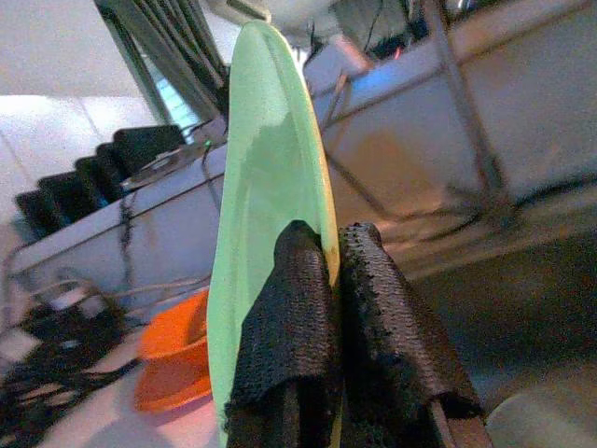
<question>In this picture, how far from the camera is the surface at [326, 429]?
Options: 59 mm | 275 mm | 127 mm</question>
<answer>59 mm</answer>
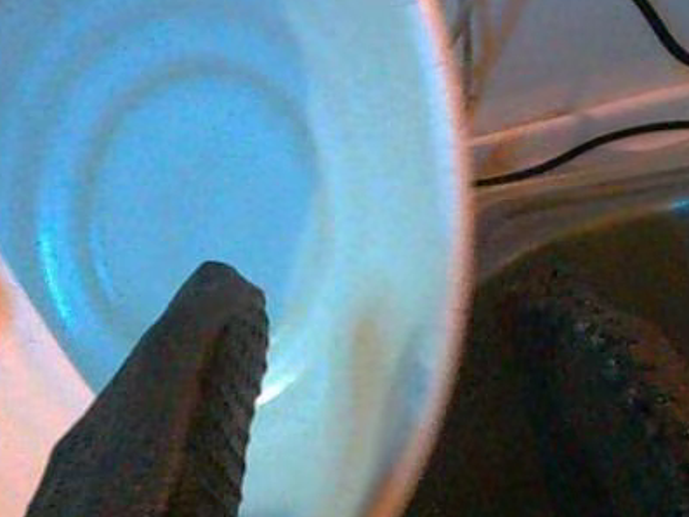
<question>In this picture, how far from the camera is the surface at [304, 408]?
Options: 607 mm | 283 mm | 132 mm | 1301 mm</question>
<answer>132 mm</answer>
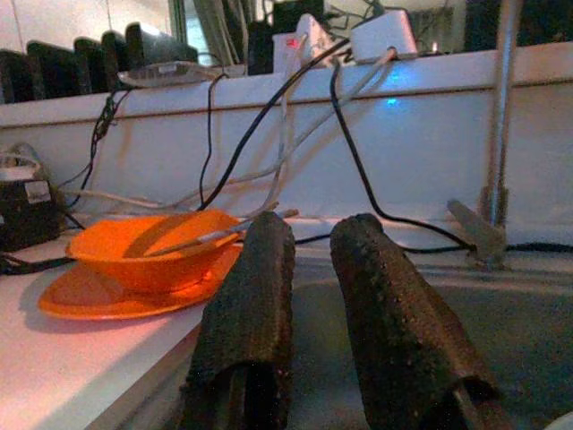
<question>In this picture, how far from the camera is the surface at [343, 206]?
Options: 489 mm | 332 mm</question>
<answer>489 mm</answer>
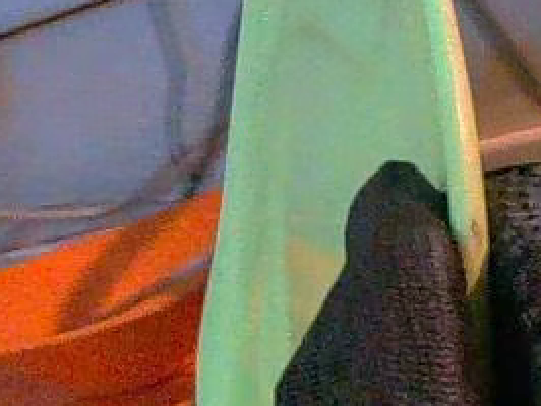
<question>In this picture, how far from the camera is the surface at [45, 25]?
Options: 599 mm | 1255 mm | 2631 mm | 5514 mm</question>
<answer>599 mm</answer>
